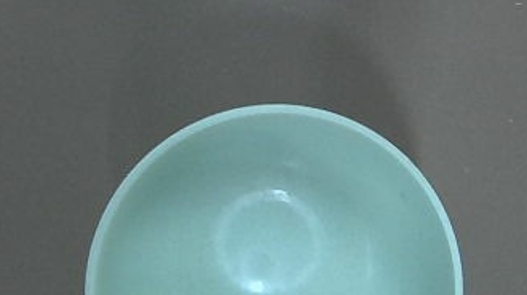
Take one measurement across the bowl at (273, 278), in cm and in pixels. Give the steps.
Real size ≈ 13.4 cm
Opposite edges: (87, 281), (460, 281)
Size in pixels = 460 − 87 = 373 px
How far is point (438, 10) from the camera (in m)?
0.322
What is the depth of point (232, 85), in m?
0.319
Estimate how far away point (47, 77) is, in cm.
31.5
